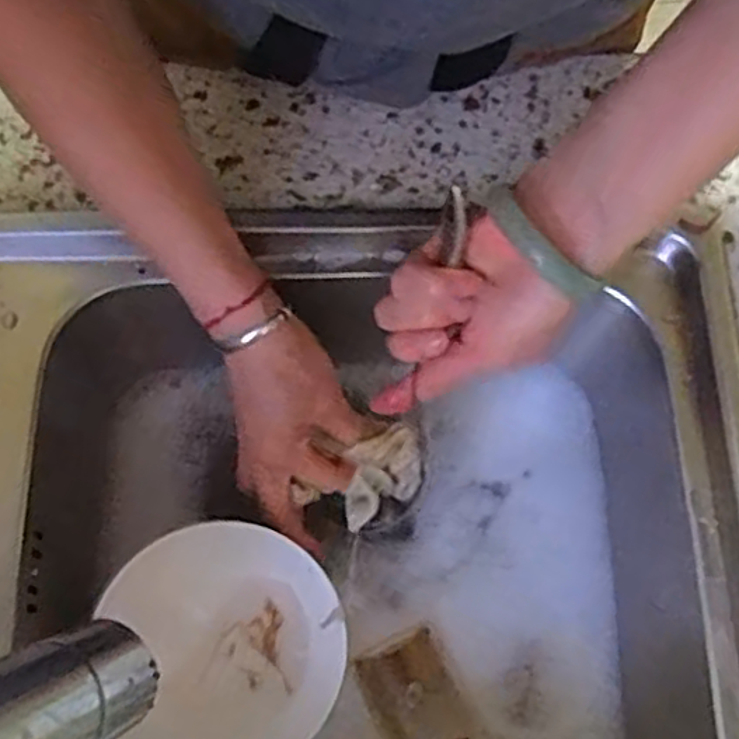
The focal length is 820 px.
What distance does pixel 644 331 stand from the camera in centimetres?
49.3

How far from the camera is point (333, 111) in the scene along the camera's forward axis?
1.657ft

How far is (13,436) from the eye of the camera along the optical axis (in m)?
0.441

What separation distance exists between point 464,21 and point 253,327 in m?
0.185

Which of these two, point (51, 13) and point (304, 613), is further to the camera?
point (304, 613)

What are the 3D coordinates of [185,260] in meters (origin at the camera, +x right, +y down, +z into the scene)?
(-0.093, -0.055, 0.413)

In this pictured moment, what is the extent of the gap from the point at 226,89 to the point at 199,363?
19.3cm

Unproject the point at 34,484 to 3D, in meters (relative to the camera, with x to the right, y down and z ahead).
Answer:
(-0.186, 0.064, 0.442)

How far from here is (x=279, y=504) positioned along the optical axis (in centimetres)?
50.3

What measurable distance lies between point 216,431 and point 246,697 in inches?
7.25

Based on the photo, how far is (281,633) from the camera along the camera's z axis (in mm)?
522

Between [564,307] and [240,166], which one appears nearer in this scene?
[564,307]

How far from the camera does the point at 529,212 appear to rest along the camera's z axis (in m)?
0.360

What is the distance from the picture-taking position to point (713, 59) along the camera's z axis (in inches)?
13.27

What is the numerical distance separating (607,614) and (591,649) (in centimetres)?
2.5

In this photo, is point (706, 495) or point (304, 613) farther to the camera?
point (304, 613)

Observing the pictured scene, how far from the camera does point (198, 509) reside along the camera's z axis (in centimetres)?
57.2

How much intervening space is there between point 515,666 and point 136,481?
287 millimetres

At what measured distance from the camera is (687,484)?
448 millimetres

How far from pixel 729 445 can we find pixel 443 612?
208 mm

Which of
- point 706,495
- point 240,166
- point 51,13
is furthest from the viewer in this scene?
point 240,166

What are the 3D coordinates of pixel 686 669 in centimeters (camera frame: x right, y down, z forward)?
(17.1, 16.2, 44.7)

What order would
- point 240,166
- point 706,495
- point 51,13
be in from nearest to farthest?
point 51,13 → point 706,495 → point 240,166
